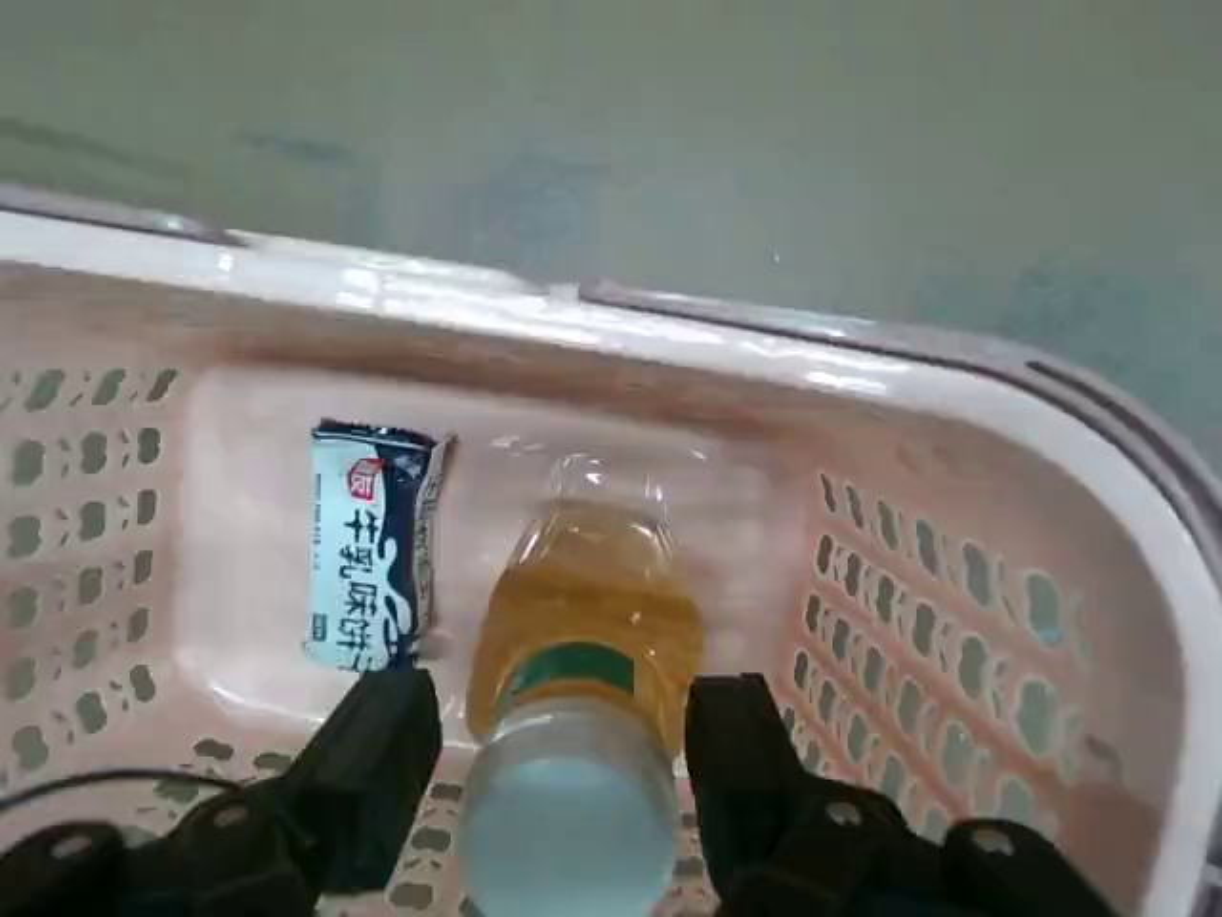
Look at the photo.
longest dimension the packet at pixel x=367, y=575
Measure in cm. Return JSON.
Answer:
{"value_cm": 8.9}
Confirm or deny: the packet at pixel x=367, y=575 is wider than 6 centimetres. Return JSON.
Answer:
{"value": false}
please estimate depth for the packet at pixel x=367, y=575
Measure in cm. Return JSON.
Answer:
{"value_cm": 26.2}
